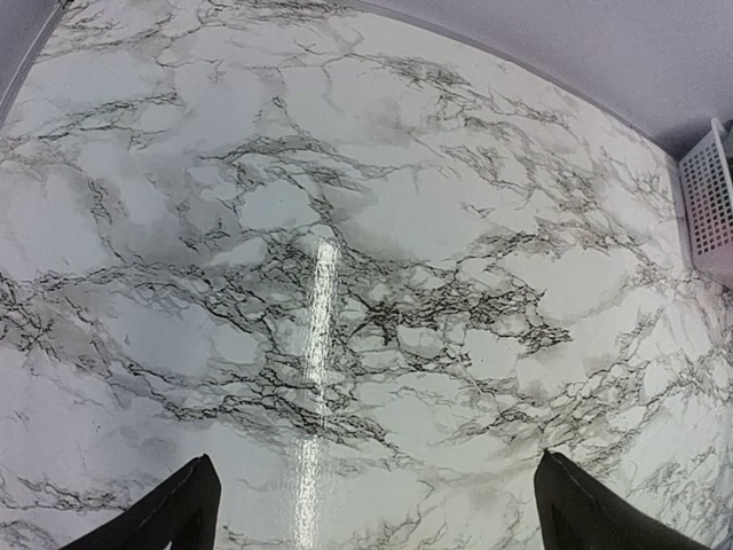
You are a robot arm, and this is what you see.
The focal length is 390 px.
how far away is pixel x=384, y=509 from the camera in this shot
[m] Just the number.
0.255

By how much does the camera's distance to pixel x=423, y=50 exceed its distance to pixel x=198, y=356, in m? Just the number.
0.114

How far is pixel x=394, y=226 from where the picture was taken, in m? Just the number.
0.300

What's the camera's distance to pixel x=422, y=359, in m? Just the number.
0.286

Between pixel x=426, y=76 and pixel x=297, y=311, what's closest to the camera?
pixel x=297, y=311

